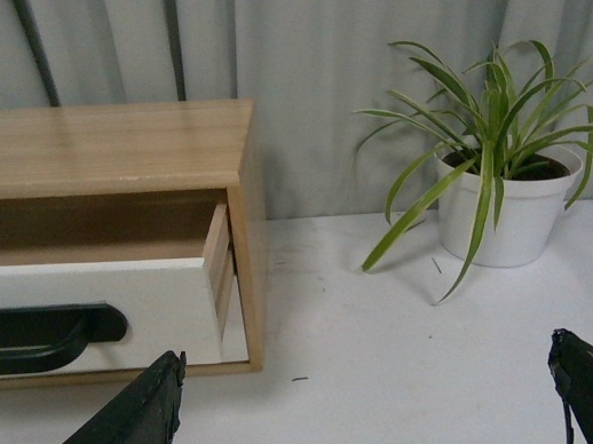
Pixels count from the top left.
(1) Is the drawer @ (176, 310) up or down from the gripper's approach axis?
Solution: Down.
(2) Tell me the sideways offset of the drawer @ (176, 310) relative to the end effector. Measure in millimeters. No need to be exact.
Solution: Left 89 mm.
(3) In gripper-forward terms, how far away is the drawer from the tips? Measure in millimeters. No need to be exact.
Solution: Roughly 142 mm.
